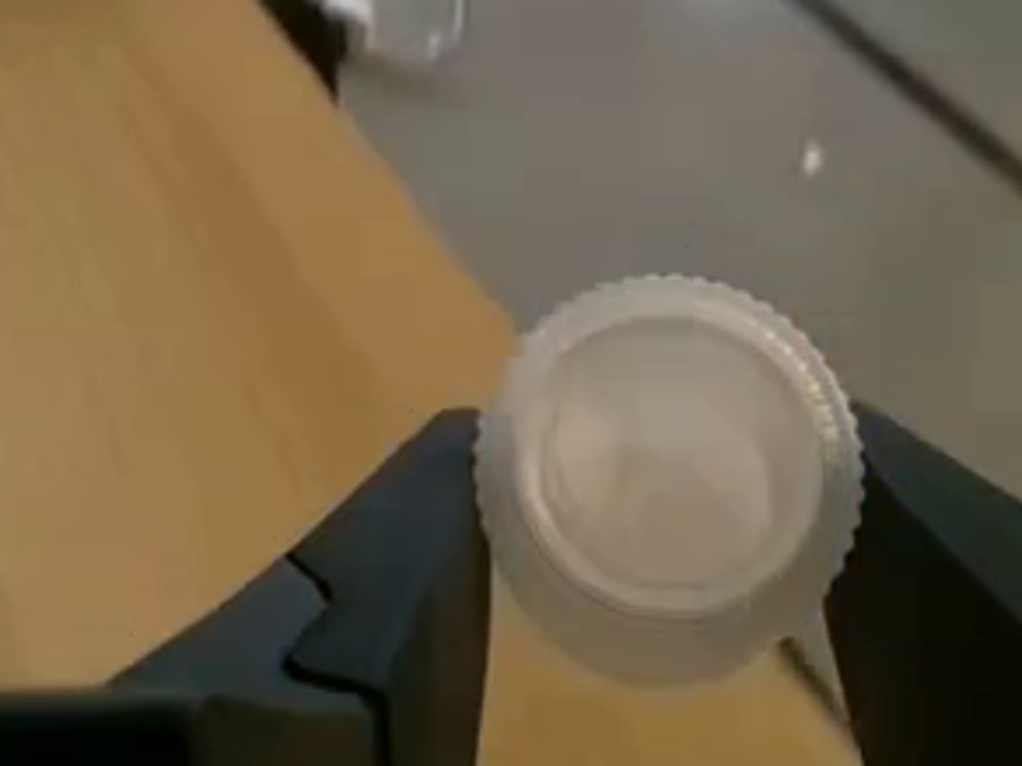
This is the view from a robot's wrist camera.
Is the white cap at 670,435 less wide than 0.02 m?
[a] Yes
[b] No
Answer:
[b] No
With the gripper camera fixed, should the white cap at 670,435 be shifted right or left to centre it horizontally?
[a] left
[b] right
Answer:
[a] left
